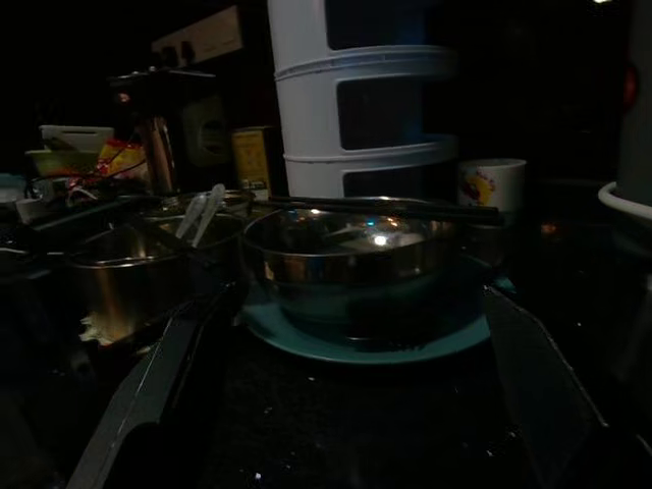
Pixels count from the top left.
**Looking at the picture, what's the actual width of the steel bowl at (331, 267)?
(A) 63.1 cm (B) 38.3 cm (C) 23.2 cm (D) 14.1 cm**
D

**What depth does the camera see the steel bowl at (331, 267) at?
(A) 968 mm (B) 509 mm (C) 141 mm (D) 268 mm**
D

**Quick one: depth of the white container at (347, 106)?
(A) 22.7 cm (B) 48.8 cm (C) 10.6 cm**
B

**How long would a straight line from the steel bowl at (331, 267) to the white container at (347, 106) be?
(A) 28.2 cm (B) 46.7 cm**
A

